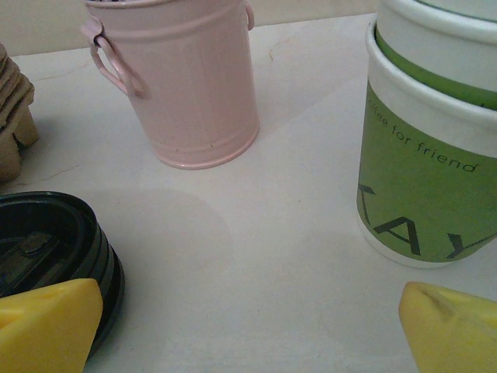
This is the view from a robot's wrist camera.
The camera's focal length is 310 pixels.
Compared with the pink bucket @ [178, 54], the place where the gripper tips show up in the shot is lower.
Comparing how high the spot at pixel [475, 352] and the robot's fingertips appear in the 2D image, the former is lower.
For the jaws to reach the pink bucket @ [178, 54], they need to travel 1.5 inches left, 2.5 inches up and 4.1 inches forward.
